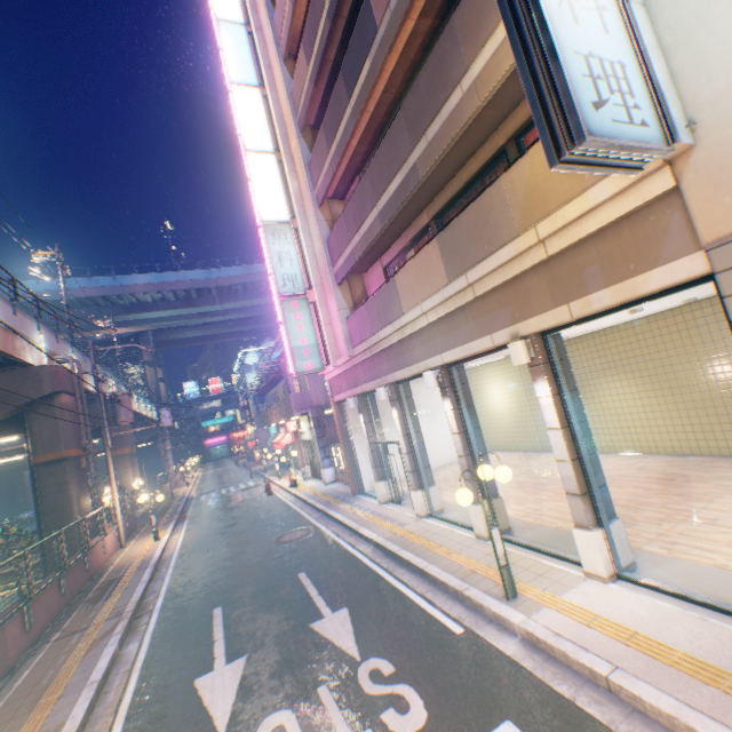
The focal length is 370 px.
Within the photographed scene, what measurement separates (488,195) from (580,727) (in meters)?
7.37

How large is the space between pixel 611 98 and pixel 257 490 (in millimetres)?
27178

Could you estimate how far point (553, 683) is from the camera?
457 centimetres

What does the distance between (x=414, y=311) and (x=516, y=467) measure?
884 centimetres

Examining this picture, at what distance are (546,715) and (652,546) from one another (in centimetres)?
411

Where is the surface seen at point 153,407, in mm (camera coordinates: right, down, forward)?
(-31321, 6163, 54031)

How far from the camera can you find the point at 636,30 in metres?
4.04

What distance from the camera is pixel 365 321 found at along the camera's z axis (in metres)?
11.9

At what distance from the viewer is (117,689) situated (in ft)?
21.8

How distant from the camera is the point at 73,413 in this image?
743 inches

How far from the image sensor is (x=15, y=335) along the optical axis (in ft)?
52.5

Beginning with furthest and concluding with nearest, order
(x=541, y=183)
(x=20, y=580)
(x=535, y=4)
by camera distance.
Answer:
(x=20, y=580) > (x=541, y=183) > (x=535, y=4)

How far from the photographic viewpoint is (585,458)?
246 inches

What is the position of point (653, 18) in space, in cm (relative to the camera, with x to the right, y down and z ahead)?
(324, -391, 412)

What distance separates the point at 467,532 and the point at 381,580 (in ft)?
8.24

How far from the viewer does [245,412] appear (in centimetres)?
4306

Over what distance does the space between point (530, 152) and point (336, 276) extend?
337 inches

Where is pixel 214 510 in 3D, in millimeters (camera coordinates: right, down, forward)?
(-9161, 8746, 22125)

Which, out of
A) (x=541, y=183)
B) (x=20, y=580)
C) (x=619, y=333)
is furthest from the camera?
(x=619, y=333)

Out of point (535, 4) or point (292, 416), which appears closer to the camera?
point (535, 4)

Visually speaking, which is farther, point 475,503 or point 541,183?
point 475,503

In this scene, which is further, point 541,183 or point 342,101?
point 342,101

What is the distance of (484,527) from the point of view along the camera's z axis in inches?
338
